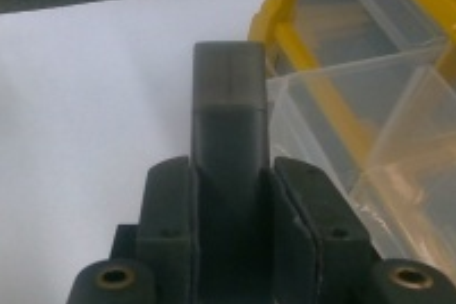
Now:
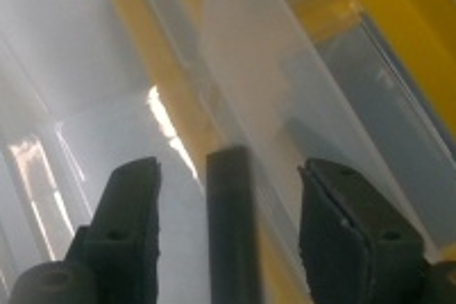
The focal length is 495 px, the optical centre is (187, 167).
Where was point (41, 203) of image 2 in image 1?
hidden
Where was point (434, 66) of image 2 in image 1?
out of view
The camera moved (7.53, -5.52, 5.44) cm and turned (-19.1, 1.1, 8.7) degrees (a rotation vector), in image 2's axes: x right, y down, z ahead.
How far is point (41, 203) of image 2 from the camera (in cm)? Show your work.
Match in image 1: hidden, so can't triangulate
Depth by eye ~ 29.4 cm
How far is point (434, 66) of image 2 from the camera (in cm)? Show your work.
Match in image 1: out of view, so can't triangulate
Depth by eye ~ 9.2 cm
